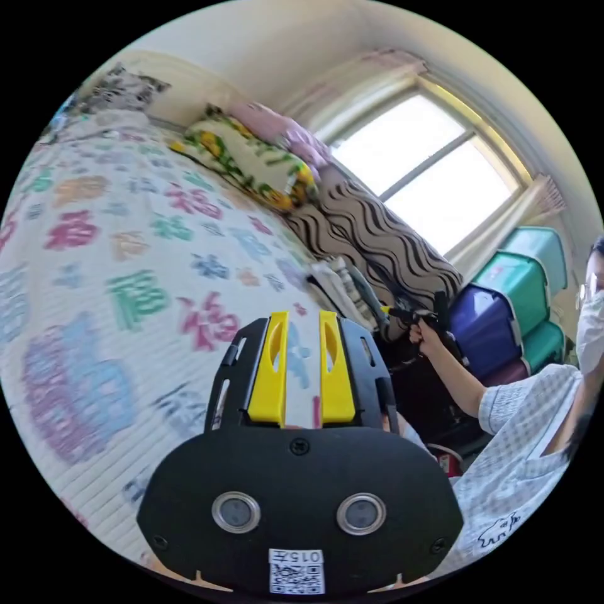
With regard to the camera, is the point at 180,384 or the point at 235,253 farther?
the point at 235,253

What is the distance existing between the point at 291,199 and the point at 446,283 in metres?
1.082

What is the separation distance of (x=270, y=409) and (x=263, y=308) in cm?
35.9

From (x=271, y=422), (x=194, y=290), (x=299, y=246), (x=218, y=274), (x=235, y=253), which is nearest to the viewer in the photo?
(x=271, y=422)

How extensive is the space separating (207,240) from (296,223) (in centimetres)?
74.6

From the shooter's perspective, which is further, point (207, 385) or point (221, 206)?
point (221, 206)

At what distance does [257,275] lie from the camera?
0.467 m

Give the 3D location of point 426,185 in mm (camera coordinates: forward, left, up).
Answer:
(1077, -1054, 1055)

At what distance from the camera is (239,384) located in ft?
0.232

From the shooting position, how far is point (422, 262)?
85.8 centimetres

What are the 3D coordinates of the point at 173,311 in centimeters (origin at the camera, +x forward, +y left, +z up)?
(24.0, 21.1, -0.5)

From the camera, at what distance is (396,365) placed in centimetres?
75.6

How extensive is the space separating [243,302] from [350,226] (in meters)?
0.865

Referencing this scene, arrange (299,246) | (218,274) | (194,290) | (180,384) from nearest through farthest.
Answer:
(180,384) → (194,290) → (218,274) → (299,246)

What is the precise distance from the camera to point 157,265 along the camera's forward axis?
0.827ft

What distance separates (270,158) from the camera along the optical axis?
2.350 ft

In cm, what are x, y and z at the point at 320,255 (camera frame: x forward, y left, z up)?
(101.1, -9.4, 31.4)

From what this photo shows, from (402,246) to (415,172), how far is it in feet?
2.970

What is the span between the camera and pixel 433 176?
3.326 feet

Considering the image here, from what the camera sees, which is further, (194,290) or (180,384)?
(194,290)

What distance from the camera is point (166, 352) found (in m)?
0.200

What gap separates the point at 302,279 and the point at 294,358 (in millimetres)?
376

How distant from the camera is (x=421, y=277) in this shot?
869mm
